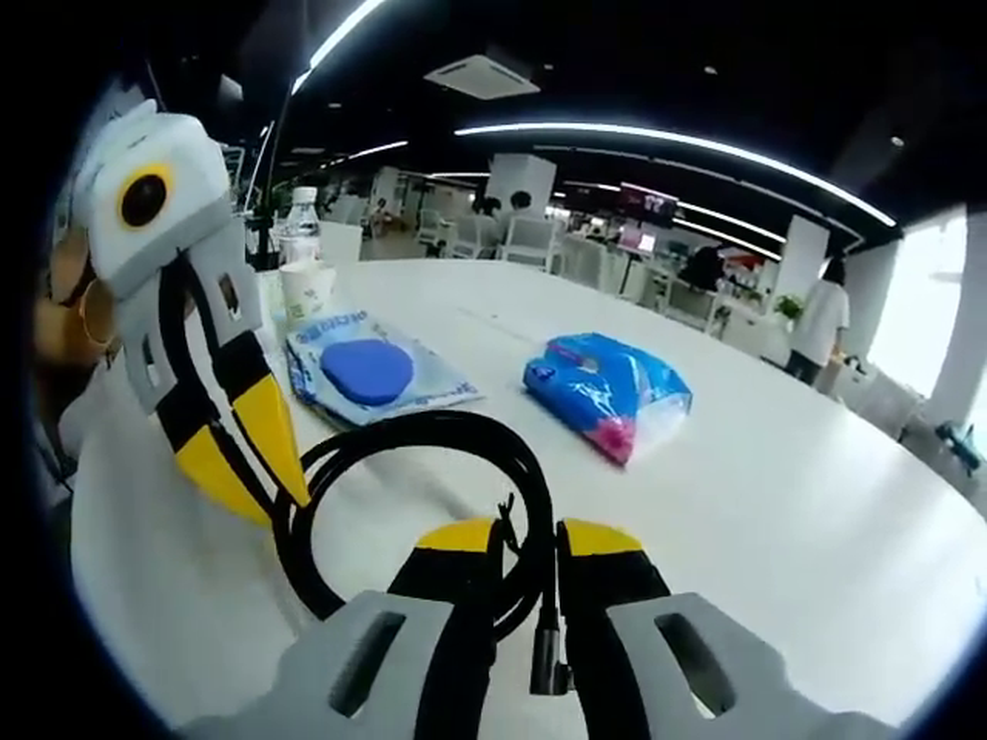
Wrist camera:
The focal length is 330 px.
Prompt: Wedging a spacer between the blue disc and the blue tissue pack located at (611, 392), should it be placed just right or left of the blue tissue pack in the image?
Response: left

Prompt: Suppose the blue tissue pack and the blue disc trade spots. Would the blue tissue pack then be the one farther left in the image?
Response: yes

